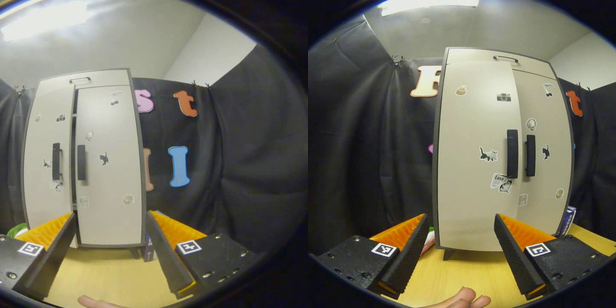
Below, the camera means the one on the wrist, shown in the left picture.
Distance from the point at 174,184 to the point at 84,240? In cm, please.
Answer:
about 67.9cm
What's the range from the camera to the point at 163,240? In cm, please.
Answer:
about 8.9cm
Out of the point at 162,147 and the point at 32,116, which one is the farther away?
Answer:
the point at 162,147
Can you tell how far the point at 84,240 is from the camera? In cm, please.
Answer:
about 38.5cm
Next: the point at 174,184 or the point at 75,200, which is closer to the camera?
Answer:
the point at 75,200
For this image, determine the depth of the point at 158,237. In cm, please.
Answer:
about 10.3cm
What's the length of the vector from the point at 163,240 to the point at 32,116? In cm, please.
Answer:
about 70.2cm
